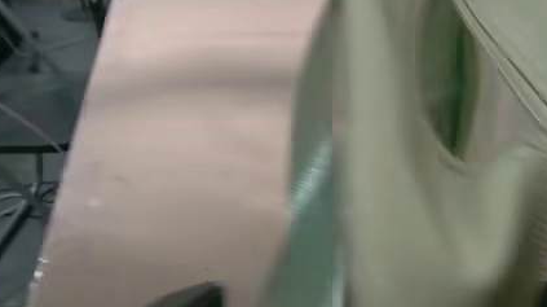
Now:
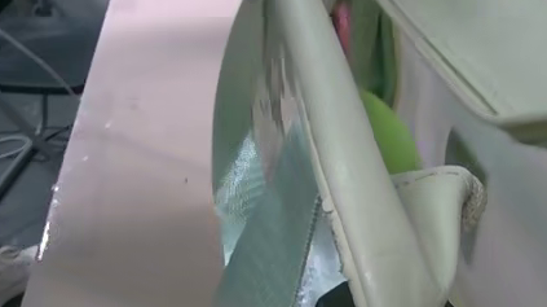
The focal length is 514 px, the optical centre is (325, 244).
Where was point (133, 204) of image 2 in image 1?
[123, 298]
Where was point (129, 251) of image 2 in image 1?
out of view
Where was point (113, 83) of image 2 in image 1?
[99, 151]
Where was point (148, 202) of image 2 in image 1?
[140, 295]
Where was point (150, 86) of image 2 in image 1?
[140, 151]
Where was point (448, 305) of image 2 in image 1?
on the gripper
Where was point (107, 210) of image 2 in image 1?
out of view
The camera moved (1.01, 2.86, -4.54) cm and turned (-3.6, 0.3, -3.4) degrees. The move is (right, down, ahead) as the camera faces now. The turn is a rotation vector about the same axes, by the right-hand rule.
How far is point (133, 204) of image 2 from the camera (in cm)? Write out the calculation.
Match in image 1: (123, 298)
Lens distortion: small
Without the rotation = (123, 298) rotated by (3.6, -0.3, 3.4) degrees = (119, 254)
Shift in y = 254 - 204 = 50 px
Pixels from centre = 254 - 244 = 10 px
Depth = (focal length × move down - pixels from centre × move ahead) / shift = (514 × 2.86 - 10 × (-4.54)) / 50 = (1470.04 - (-45.4)) / 50 = 1515.44 / 50 = 30.3 cm
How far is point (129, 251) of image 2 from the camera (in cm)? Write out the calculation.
Match in image 1: out of view, so can't triangulate
Depth by eye ≈ 27.4 cm
